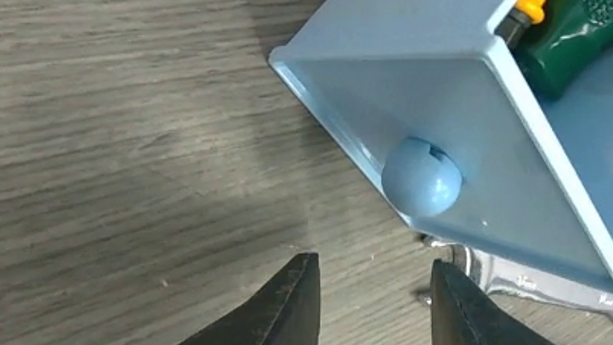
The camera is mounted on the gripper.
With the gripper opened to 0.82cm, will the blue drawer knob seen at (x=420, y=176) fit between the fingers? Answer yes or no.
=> No.
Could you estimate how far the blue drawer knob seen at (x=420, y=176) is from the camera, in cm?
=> 13.6
